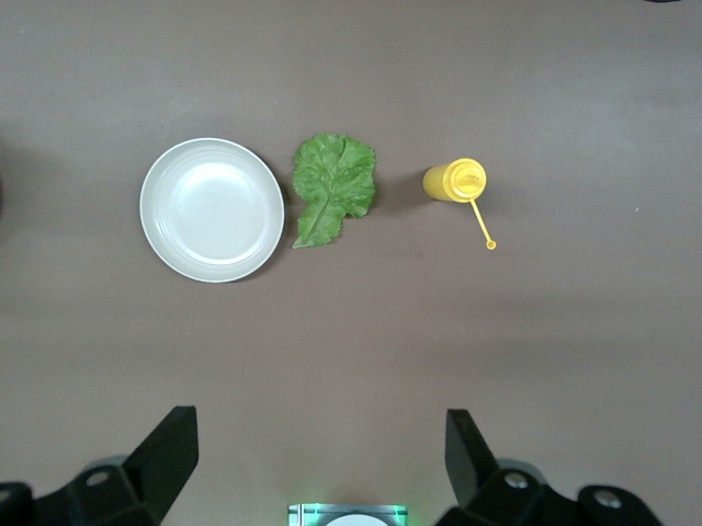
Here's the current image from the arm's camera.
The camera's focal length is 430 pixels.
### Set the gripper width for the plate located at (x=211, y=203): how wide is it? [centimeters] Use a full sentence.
The true width of the plate located at (x=211, y=203) is 20.1 cm.

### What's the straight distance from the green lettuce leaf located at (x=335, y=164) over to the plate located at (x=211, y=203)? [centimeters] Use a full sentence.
As the crow flies, the green lettuce leaf located at (x=335, y=164) to the plate located at (x=211, y=203) is 18.5 cm.

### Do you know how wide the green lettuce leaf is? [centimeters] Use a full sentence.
To fit around the green lettuce leaf, the fingers should spread 10.7 cm.

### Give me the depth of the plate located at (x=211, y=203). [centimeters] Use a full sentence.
The camera sees the plate located at (x=211, y=203) at a depth of 60.0 cm.

